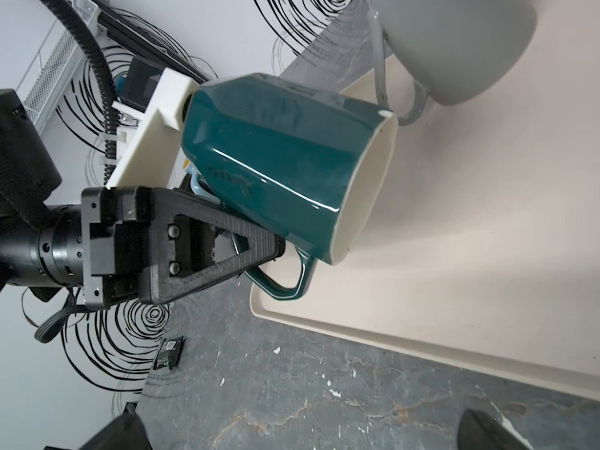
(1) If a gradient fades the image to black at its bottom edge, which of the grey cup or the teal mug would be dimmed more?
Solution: the teal mug
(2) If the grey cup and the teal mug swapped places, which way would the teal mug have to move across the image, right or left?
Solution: right
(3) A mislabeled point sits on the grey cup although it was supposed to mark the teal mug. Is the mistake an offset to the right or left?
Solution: right
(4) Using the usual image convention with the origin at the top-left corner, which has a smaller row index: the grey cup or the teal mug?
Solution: the grey cup
